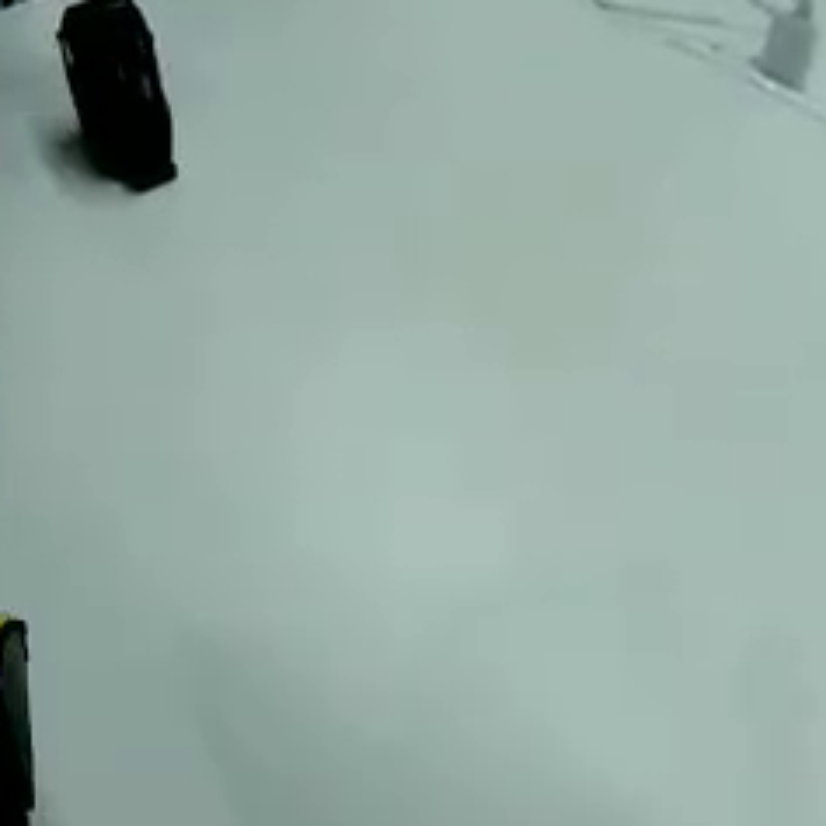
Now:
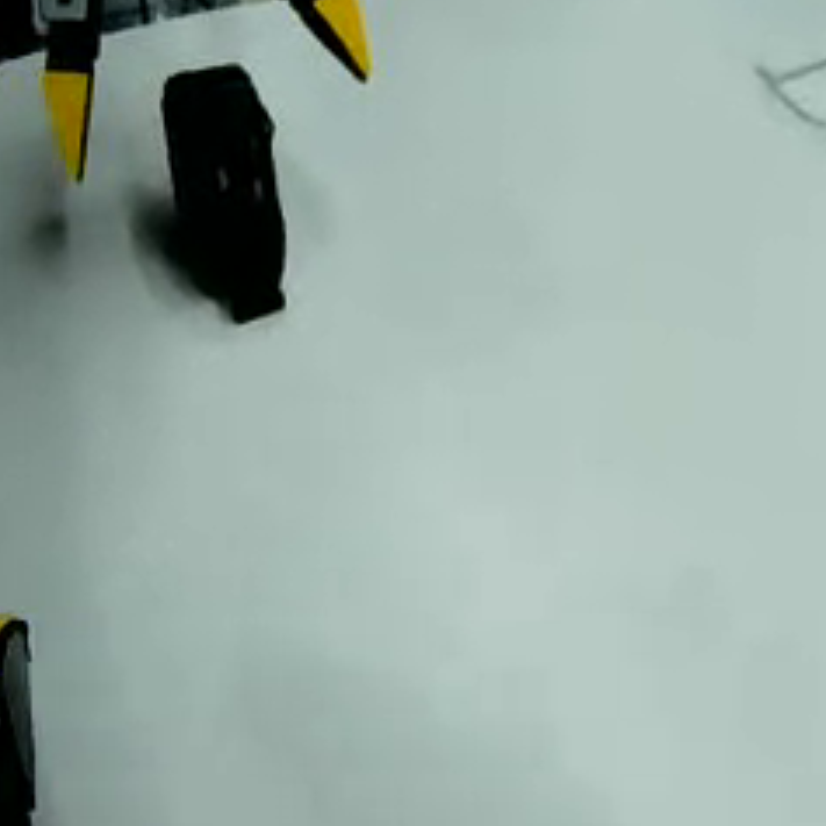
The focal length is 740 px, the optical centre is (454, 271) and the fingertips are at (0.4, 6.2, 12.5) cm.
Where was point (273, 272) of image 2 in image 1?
[164, 151]
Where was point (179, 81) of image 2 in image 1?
[74, 12]
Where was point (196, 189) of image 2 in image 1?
[95, 91]
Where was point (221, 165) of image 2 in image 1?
[118, 63]
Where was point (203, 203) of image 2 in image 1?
[106, 98]
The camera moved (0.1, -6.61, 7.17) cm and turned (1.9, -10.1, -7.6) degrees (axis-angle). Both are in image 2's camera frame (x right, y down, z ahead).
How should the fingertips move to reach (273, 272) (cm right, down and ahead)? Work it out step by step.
Match in image 1: (164, 151)
Lens distortion: too large to triangulate
Estimated depth ≈ 31.1 cm
Right of the camera ≈ -7.8 cm
Down from the camera ≈ 0.1 cm
Offset = (right, down, depth) - fingertips = (-7.8, 0.1, 31.1) - (0.4, 6.2, 12.5) = (-8.2, -6.1, 18.6) cm
Between the fingers? no
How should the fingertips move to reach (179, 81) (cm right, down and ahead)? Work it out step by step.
Match in image 1: (74, 12)
Lens distortion: too large to triangulate
Estimated depth ≈ 31.0 cm
Right of the camera ≈ -12.4 cm
Down from the camera ≈ -8.6 cm
Offset = (right, down, depth) - fingertips = (-12.4, -8.6, 31.0) - (0.4, 6.2, 12.5) = (-12.8, -14.8, 18.5) cm
Between the fingers? no
